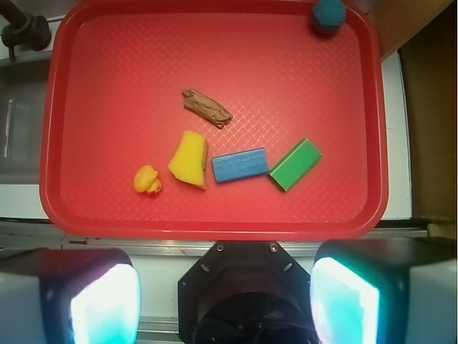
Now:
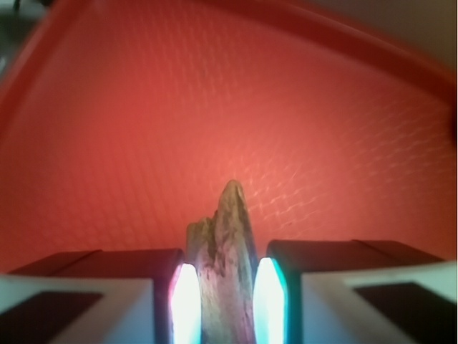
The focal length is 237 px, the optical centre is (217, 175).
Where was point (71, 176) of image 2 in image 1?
[115, 122]
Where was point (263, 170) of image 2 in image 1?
[216, 77]
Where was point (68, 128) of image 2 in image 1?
[99, 98]
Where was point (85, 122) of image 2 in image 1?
[108, 90]
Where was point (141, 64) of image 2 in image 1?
[124, 45]
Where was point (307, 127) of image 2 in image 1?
[231, 45]
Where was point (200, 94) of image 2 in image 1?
[165, 49]
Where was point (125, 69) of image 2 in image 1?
[116, 52]
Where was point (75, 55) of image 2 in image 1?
[81, 55]
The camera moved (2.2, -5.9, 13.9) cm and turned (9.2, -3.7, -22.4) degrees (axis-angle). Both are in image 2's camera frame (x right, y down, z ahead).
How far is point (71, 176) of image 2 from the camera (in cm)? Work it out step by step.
Same point in image 1: (115, 122)
Lens distortion: small
Corrected for the turn = (115, 122) rotated by (-9.2, 3.7, 22.4) degrees = (154, 131)
Parallax in x = 154 - 71 = 83 px
Pixels from centre = 154 - 217 = -63 px
Depth = (focal length * move right - pixels from centre * move ahead) / parallax = (237 * 2.2 - (-63) * 13.9) / 83 = (521.4 - (-875.7)) / 83 = 1397.1 / 83 = 16.8 cm
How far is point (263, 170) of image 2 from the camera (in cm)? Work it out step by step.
Same point in image 1: (216, 77)
Lens distortion: small
Corrected for the turn = (216, 77) rotated by (-9.2, 3.7, 22.4) degrees = (259, 127)
Parallax in y = 127 - 170 = -43 px
Pixels from centre = 127 - 175 = -48 px
Depth = (focal length * move down - pixels from centre * move ahead) / parallax = (237 * (-5.9) - (-48) * 13.9) / (-43) = (-1398.3 - (-667.2)) / (-43) = -731.1 / (-43) = 17.0 cm
